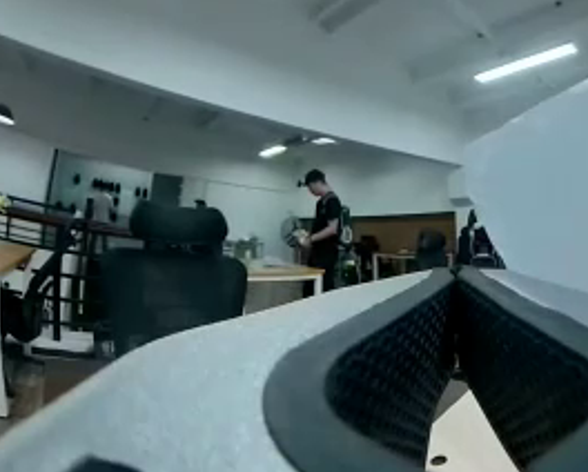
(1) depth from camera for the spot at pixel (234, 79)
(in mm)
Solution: about 3089 millimetres
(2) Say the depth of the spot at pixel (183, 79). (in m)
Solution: about 2.895 metres
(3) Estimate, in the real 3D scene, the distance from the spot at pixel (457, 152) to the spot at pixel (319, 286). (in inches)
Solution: about 117.6 inches
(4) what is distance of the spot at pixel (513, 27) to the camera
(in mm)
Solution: about 2652 millimetres
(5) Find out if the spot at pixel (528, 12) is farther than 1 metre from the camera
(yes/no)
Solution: yes
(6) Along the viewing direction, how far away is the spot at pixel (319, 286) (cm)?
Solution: about 330.8 centimetres
